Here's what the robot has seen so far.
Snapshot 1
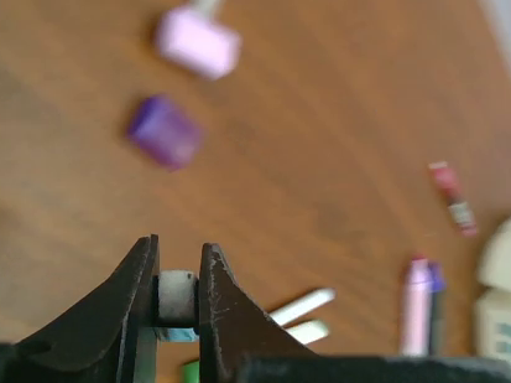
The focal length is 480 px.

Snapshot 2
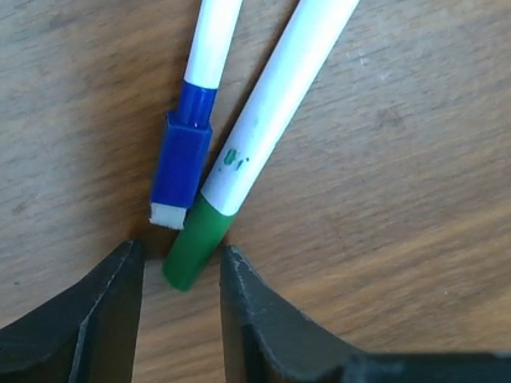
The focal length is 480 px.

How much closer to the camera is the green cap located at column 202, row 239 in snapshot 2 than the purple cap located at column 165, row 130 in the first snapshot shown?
4 inches.
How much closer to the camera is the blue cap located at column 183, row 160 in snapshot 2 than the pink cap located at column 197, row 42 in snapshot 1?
4 inches.
